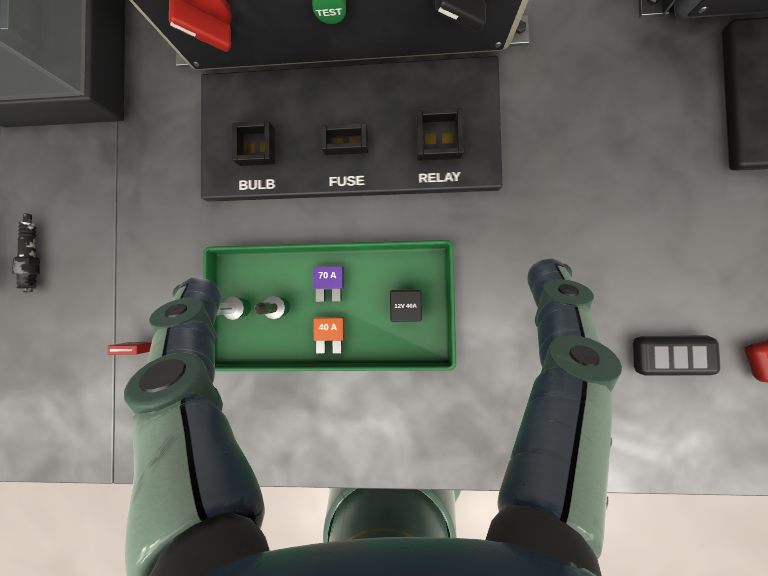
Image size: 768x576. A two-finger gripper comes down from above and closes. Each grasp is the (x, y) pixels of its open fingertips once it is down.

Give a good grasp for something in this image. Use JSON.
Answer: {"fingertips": [[668, 323], [671, 384]]}

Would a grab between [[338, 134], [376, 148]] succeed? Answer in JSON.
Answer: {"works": false, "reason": "finger_hits_object"}

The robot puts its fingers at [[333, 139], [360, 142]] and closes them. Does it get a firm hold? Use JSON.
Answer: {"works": false, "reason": "too_narrow"}

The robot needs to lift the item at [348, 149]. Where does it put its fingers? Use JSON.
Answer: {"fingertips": [[346, 119], [346, 164]]}

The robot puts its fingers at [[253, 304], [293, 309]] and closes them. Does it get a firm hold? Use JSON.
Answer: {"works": true}

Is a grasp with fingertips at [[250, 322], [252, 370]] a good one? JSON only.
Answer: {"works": false, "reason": "misses"}

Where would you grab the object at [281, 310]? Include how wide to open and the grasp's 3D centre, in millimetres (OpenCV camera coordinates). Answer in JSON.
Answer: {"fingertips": [[258, 297], [288, 316]], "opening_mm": 34, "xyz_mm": [-103, 18, 298]}

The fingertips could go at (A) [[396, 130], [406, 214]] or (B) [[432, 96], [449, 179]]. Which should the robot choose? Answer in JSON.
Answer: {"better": "B", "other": "misses"}

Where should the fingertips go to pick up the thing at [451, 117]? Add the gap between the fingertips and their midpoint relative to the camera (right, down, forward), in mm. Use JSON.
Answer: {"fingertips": [[406, 138], [472, 136]], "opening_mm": 62, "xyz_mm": [53, -144, 304]}

